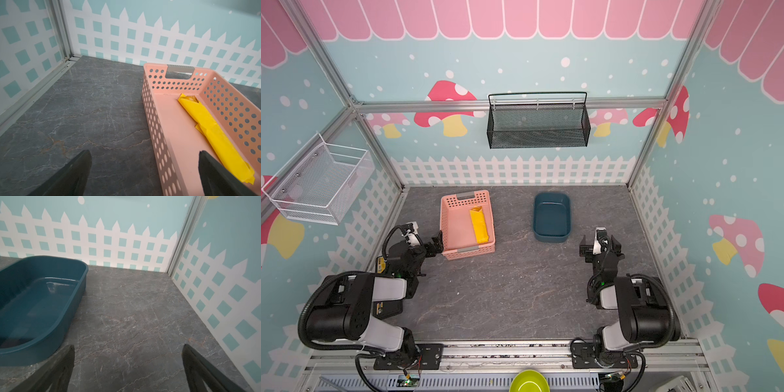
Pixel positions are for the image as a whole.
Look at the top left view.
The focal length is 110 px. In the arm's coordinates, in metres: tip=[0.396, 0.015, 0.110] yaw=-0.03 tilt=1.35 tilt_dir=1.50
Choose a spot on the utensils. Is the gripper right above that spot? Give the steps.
Utensils: at (191, 98)
Spot straight below the gripper: (130, 188)
Offset right in the image ≈ 0.147 m
Offset up in the image ≈ 0.177 m
Image right, in the arm's axes = (cos(yaw), sin(yaw)) = (cos(-0.03), sin(-0.03)) = (1.000, -0.030)
Image up, in the arm's axes = (-sin(yaw), cos(yaw)) = (0.030, 1.000)
Move = offset right × image right + offset up × image up = 0.147 × (1.000, -0.030) + 0.177 × (0.030, 1.000) = (0.152, 0.173) m
Target = tip + move = (0.396, 0.015) + (0.152, 0.173) = (0.548, 0.188) m
Distance to move = √(0.152² + 0.173²) = 0.230 m
Lined up (within 0.02 m)? 0.230 ≥ 0.02, so no
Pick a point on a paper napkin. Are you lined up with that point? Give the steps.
Paper napkin: at (214, 134)
Spot straight below the gripper: (130, 188)
Offset right in the image ≈ 0.163 m
Offset up in the image ≈ 0.081 m
Image right, in the arm's axes = (cos(yaw), sin(yaw)) = (cos(-0.03), sin(-0.03)) = (1.000, -0.030)
Image up, in the arm's axes = (-sin(yaw), cos(yaw)) = (0.030, 1.000)
Move = offset right × image right + offset up × image up = 0.163 × (1.000, -0.030) + 0.081 × (0.030, 1.000) = (0.165, 0.076) m
Target = tip + move = (0.396, 0.015) + (0.165, 0.076) = (0.561, 0.091) m
Distance to move = √(0.165² + 0.076²) = 0.182 m
Lined up (within 0.02 m)? 0.182 ≥ 0.02, so no
